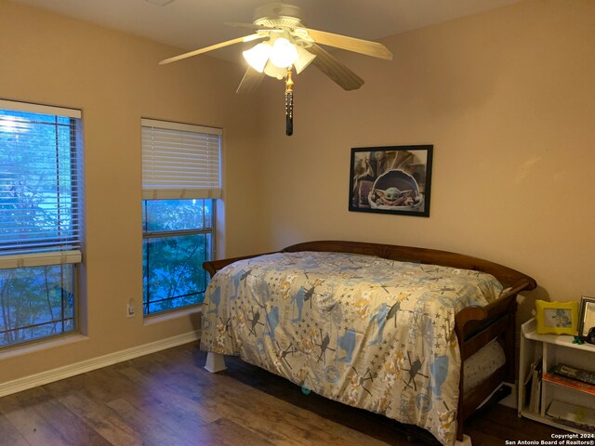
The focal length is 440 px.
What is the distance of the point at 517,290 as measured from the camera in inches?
98.9

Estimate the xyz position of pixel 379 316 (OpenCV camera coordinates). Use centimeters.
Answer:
(42, 48, 223)

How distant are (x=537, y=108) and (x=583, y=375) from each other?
157 centimetres

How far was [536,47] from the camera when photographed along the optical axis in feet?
8.71

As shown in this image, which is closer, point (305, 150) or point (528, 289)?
point (528, 289)

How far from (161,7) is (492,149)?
233 centimetres

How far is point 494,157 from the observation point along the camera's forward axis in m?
2.85

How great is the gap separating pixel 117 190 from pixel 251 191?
4.36 ft

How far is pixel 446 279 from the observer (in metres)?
2.50

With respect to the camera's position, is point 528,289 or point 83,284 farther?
point 83,284

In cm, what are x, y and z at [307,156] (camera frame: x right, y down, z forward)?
(9, -59, 390)

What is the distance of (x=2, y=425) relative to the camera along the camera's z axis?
2.43 m

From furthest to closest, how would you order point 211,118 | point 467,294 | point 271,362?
point 211,118, point 271,362, point 467,294

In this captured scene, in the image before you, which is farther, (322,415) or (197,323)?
(197,323)

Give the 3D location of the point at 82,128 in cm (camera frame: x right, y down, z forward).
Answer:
(-152, -67, 309)

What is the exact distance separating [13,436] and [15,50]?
7.45ft

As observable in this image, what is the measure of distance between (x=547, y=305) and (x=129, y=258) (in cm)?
289

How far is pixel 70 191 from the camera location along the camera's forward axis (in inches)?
124

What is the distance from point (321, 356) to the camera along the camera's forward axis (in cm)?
247

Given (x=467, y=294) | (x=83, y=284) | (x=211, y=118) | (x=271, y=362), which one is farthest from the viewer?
(x=211, y=118)

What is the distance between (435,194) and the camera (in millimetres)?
3123

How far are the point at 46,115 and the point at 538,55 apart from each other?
321 cm

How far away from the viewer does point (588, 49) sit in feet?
8.16
